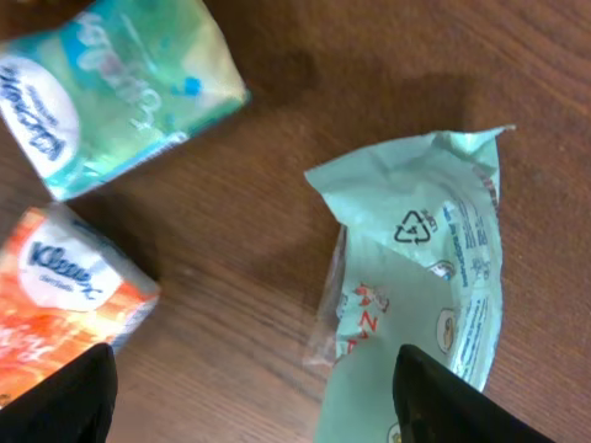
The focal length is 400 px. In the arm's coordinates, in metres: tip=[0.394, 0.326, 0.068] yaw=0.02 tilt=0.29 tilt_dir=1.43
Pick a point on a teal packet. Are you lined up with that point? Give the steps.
Teal packet: at (110, 85)
Spot straight below the gripper: (242, 281)
Error right in the image: about -0.041 m
Error up in the image: about 0.071 m
Image right, in the arm's axes = (cos(yaw), sin(yaw)) = (cos(0.02), sin(0.02)) = (1.000, 0.020)
Image up, in the arm's axes = (-sin(yaw), cos(yaw)) = (-0.020, 1.000)
Move = error right * image right + error up * image up = -0.041 * (1.000, 0.020) + 0.071 * (-0.020, 1.000) = (-0.042, 0.070) m
Target = tip + move = (0.394, 0.326) + (-0.042, 0.070) = (0.352, 0.396) m
Length of the move = sqrt((-0.042)^2 + 0.070^2) = 0.082 m
Lined up (within 0.02 m)? 0.082 >= 0.02, so no
